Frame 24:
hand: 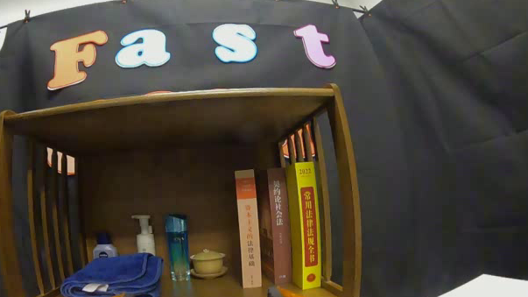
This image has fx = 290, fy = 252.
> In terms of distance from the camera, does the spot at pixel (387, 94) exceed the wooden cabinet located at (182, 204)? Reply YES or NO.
YES
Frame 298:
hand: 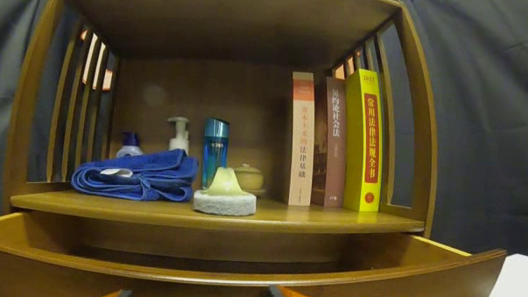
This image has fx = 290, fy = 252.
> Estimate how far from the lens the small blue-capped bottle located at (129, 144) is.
~24.6 inches
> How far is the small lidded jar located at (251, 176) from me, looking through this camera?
~24.1 inches
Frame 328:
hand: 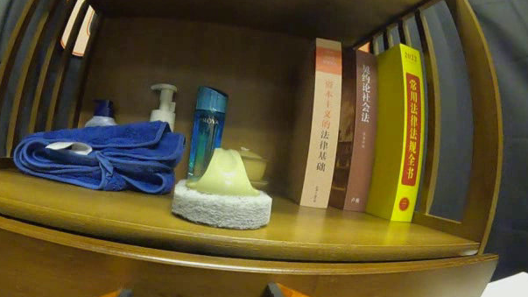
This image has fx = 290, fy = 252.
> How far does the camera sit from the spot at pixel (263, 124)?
~23.1 inches
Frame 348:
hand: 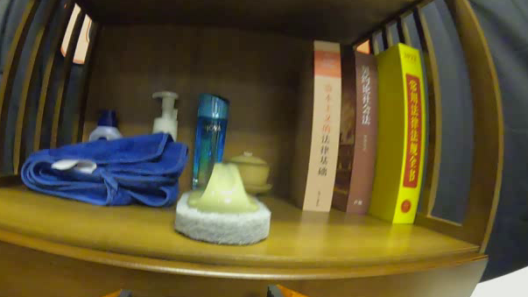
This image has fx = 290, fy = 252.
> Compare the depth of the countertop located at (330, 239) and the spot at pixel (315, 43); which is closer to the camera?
The countertop located at (330, 239)
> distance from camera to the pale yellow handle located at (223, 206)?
~8.6 inches
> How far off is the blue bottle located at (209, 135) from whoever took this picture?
~19.7 inches
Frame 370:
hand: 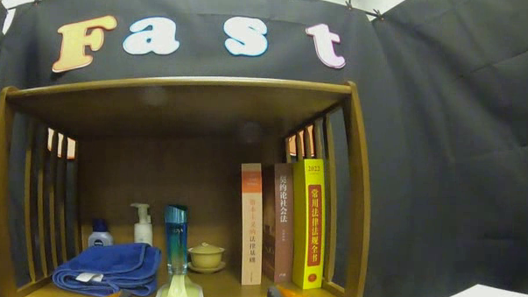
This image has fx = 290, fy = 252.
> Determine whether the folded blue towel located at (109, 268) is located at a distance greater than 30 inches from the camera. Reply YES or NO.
NO
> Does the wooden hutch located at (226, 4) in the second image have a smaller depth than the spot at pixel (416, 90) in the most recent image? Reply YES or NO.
YES
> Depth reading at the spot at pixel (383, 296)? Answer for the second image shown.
~7.0 inches
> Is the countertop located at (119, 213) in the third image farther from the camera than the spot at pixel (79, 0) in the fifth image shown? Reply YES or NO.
NO
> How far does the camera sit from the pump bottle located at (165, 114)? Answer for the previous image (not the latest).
~20.3 inches
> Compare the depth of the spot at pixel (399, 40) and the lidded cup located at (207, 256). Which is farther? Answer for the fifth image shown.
The spot at pixel (399, 40)
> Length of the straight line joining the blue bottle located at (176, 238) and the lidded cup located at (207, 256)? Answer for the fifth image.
~3.6 inches
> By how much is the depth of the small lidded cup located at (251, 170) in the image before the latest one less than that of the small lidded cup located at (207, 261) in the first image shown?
5.9 inches
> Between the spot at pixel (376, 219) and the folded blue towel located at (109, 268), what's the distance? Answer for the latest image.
~43.8 inches
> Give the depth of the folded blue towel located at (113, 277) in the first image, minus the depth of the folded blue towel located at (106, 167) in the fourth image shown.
6.4 inches
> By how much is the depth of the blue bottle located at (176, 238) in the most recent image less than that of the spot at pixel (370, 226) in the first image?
21.7 inches
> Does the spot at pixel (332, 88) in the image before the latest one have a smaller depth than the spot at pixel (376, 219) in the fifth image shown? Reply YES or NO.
YES
